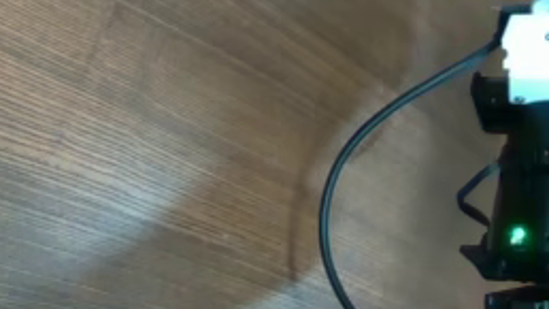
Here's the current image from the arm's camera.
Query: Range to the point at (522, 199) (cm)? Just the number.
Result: 44.3
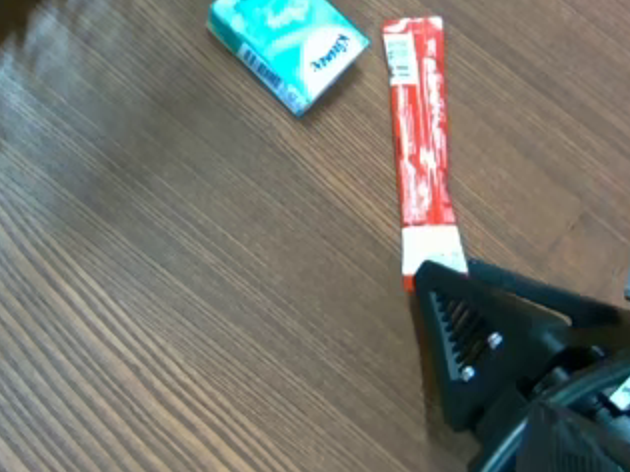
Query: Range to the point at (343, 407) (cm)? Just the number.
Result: 33.6
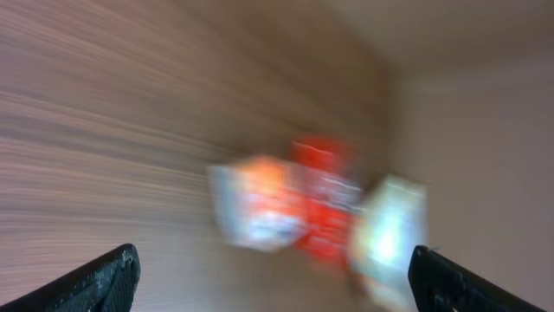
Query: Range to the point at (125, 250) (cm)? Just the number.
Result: 8.8
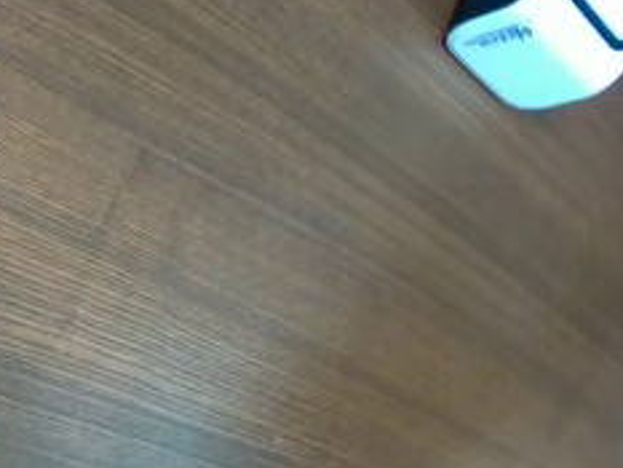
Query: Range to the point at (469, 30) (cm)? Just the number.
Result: 48.1
